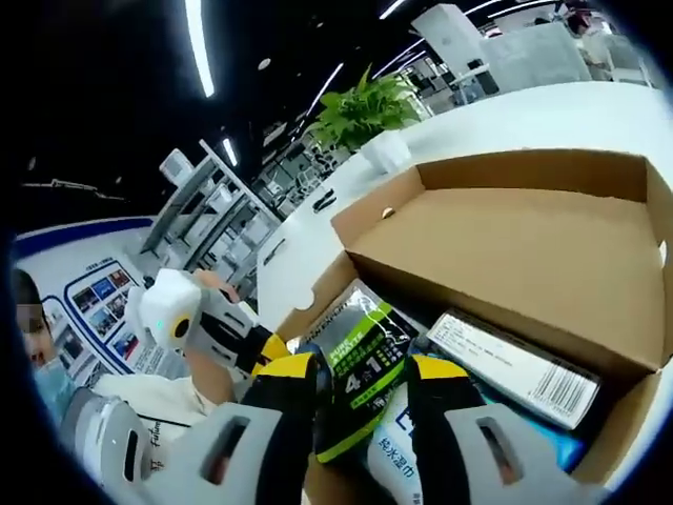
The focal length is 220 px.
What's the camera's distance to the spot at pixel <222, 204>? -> Roughly 1.878 m from the viewpoint.
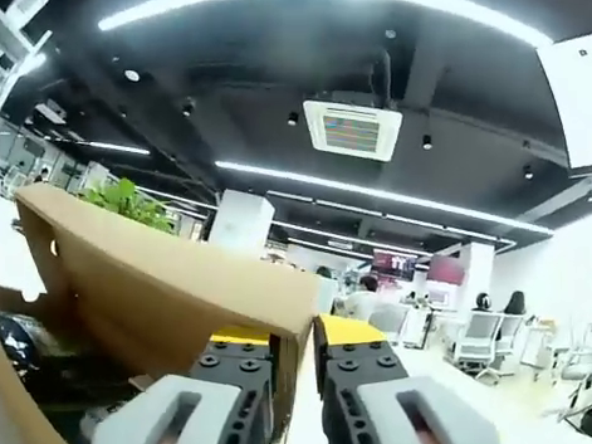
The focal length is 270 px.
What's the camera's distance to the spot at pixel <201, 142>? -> Roughly 3.901 m from the viewpoint.
